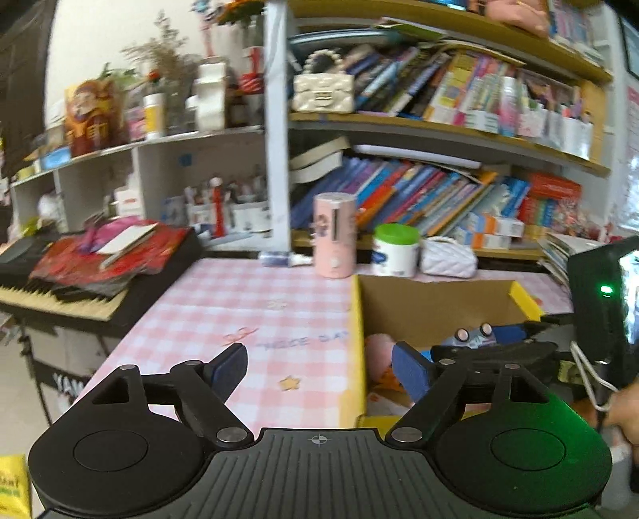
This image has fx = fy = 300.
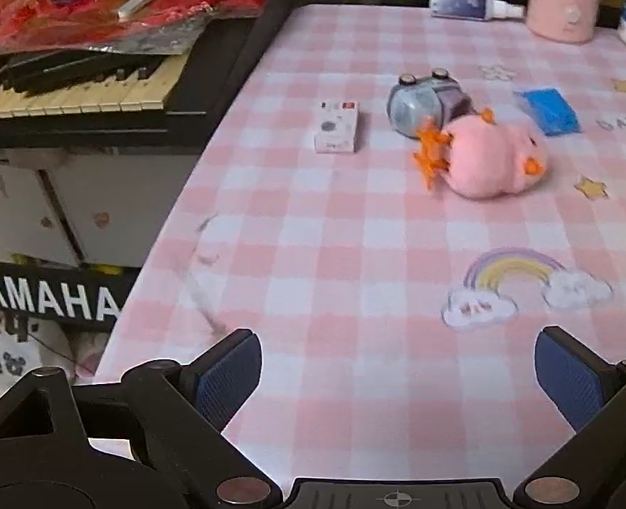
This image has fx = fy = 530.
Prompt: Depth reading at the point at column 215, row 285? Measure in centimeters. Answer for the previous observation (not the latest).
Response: 57.9 cm

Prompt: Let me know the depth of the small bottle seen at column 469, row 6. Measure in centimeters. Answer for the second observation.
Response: 55.9 cm

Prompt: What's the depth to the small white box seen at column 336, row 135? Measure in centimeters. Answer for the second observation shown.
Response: 38.0 cm

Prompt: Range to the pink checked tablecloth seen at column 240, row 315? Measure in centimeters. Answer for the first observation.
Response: 48.7 cm

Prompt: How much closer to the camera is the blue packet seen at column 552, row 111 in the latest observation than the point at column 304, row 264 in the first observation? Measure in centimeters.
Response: 27.1 cm

